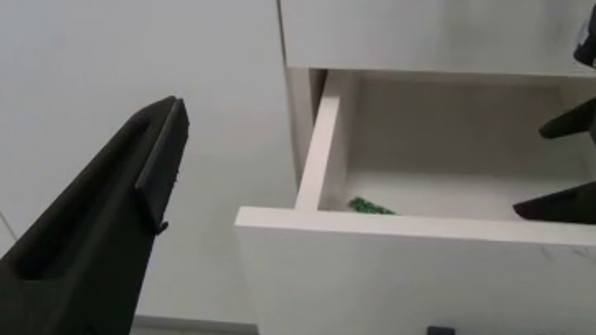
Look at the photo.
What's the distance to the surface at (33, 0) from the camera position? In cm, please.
approx. 49.7 centimetres
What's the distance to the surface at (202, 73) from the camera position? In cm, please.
approx. 51.7 centimetres
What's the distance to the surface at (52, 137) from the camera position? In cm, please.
approx. 59.9 centimetres
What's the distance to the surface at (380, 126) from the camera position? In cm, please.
approx. 67.3 centimetres
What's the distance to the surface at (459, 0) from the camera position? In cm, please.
approx. 43.2 centimetres
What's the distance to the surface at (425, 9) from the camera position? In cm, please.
approx. 44.1 centimetres
